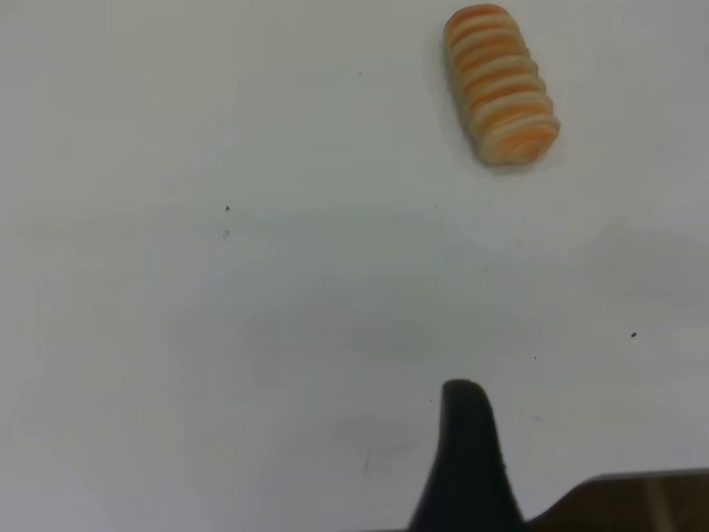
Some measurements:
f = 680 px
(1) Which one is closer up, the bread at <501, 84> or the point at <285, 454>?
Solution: the point at <285, 454>
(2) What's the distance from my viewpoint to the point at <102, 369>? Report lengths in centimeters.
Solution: 44.7 centimeters
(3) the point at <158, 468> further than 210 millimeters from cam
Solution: yes
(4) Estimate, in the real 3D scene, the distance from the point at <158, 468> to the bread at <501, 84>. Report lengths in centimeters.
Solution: 36.1 centimeters
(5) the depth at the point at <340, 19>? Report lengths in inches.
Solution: 23.7 inches
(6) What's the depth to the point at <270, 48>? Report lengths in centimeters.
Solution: 58.7 centimeters
